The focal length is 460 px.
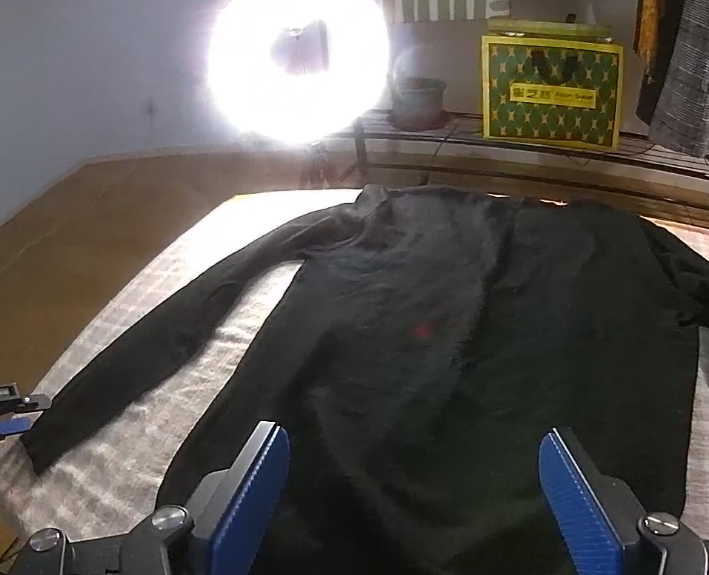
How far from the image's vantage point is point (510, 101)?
91.8cm

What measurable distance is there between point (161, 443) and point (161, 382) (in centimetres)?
7.2

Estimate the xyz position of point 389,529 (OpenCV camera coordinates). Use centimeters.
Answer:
(1.8, 14.6, 25.0)

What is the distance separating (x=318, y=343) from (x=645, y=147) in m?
0.978

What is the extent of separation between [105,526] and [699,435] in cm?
45.6

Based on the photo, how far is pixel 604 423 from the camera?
28.3 cm

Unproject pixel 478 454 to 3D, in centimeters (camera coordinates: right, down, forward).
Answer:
(8.2, 11.3, 28.9)

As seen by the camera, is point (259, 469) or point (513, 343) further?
point (513, 343)

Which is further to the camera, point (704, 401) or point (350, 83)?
point (350, 83)

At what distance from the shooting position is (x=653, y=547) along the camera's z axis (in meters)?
0.057

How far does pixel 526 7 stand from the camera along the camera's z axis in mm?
917

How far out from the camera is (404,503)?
26.5 centimetres

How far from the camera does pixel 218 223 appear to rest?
0.659m

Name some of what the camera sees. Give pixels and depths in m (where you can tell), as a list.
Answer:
- yellow box [551,91]: 0.870 m
- black long-sleeved sweater [481,350]: 0.366 m
- bright ring light [299,50]

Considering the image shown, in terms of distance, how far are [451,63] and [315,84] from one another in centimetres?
50.5

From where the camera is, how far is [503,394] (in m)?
0.326

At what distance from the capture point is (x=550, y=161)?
122.6 centimetres

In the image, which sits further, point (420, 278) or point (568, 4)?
point (568, 4)
